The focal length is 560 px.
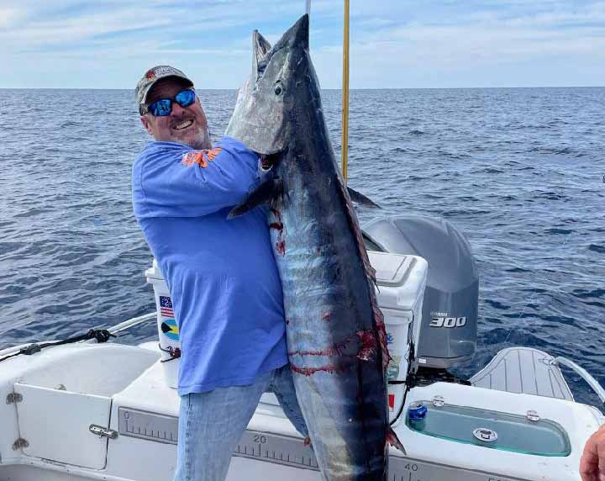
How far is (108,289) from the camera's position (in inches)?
330

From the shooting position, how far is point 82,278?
28.9 ft

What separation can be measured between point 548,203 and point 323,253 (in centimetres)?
1281

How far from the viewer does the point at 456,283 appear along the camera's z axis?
4098 millimetres

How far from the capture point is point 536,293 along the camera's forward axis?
7805 millimetres

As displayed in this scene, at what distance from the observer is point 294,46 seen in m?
2.10

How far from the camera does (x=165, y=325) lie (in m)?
2.89

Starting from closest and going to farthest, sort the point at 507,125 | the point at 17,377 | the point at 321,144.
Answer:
the point at 321,144
the point at 17,377
the point at 507,125

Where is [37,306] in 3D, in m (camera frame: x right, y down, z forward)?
(-3.70, 0.92, 7.89)

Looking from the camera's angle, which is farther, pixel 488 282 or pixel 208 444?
pixel 488 282

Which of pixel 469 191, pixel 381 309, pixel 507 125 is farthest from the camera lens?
pixel 507 125

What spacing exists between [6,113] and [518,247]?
5308cm

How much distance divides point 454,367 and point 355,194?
238 cm

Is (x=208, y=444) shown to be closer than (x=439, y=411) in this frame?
Yes

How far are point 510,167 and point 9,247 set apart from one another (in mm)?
15295

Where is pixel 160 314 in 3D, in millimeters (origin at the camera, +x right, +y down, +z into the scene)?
(-730, 384, 2914)

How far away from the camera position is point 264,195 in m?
2.03

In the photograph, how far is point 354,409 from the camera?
6.87ft

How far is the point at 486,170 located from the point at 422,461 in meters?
17.0

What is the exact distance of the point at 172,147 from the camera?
212 cm

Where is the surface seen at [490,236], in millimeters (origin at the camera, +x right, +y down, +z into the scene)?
(3460, -70, 10406)

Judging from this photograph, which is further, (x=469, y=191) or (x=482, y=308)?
(x=469, y=191)

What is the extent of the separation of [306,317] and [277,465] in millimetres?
1015
